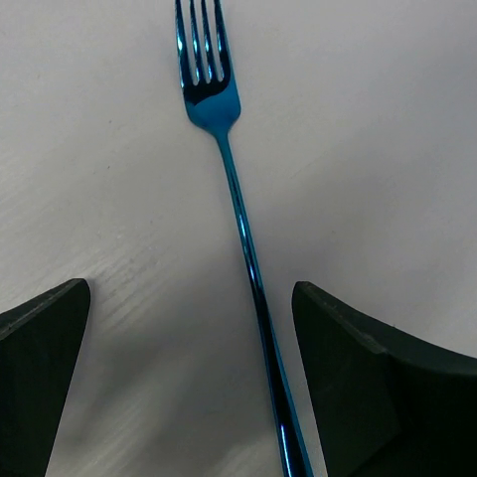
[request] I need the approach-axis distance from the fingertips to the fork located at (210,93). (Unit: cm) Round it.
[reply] Looks like 7 cm.
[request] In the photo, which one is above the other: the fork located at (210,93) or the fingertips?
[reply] In the photo, the fork located at (210,93) is above the fingertips.
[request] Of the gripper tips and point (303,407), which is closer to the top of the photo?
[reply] The gripper tips are nearer the top of the photo than point (303,407).
